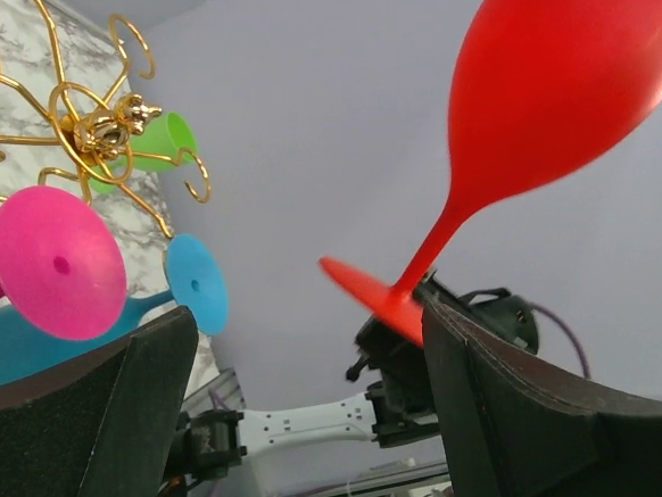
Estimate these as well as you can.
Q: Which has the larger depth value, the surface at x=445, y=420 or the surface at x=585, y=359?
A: the surface at x=585, y=359
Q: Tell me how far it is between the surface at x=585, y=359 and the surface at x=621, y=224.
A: ~24.9 centimeters
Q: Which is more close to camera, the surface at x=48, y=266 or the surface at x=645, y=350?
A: the surface at x=48, y=266
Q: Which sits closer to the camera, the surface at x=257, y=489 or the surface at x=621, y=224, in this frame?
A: the surface at x=621, y=224
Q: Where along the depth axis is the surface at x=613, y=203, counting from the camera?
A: ~77.9 centimeters
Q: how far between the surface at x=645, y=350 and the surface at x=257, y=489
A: ~78.1 centimeters
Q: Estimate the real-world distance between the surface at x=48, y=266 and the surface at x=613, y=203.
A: ~85.6 centimeters
